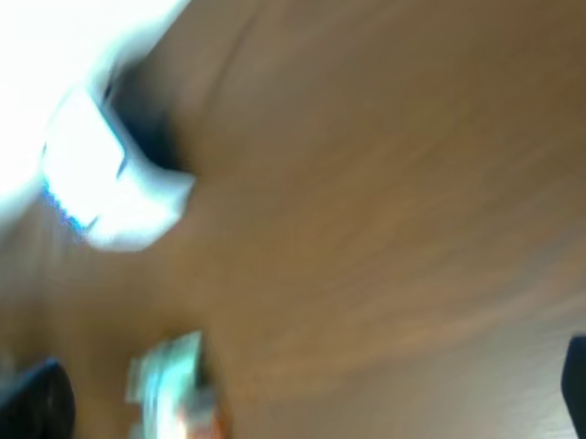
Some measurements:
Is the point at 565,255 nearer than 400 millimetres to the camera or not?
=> Yep
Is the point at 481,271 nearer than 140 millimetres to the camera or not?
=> Nope
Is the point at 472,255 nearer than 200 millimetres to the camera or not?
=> Nope
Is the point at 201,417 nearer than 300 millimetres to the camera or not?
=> Nope
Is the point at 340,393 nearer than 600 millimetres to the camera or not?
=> Yep
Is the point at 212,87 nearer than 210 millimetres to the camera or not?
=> Nope
